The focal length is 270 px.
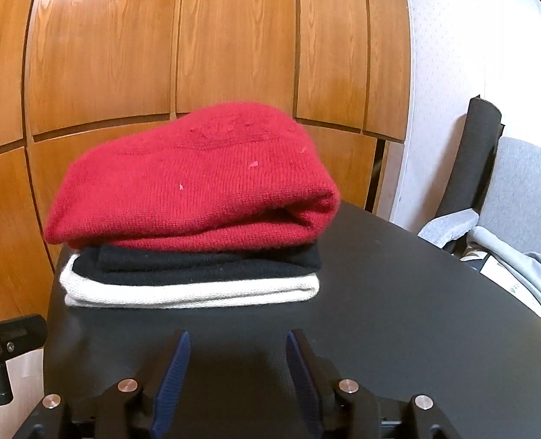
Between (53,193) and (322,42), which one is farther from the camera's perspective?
(322,42)

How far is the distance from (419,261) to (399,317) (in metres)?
0.129

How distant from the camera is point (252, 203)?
0.165 metres

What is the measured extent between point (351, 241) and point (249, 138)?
197mm

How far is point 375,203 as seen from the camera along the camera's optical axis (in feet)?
3.854

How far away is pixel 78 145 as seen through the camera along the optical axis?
0.511 meters

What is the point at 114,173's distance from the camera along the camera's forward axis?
0.576 feet

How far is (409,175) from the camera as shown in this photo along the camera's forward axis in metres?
1.269

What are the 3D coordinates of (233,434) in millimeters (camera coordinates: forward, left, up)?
(98, 15, -104)

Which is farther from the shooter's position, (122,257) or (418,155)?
(418,155)

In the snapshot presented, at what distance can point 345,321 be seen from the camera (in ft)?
0.604

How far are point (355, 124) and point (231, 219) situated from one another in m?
0.903

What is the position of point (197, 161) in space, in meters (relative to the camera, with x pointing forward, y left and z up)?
(0.182, 0.050, 0.042)

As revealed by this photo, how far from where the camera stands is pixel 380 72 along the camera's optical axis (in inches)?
34.18

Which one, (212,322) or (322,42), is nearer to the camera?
(212,322)

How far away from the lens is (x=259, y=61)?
2.195 feet

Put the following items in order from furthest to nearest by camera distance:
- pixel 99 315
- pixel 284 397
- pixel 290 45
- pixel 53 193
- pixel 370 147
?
pixel 370 147 > pixel 290 45 > pixel 53 193 > pixel 99 315 > pixel 284 397

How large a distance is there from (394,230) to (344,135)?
64.4 cm

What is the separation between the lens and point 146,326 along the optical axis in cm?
15.9

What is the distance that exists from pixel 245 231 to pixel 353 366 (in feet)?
0.371

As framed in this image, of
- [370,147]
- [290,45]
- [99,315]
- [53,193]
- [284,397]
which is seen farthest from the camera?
[370,147]

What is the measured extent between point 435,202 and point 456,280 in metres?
1.122

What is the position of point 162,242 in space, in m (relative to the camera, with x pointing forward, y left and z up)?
(0.167, 0.071, -0.014)
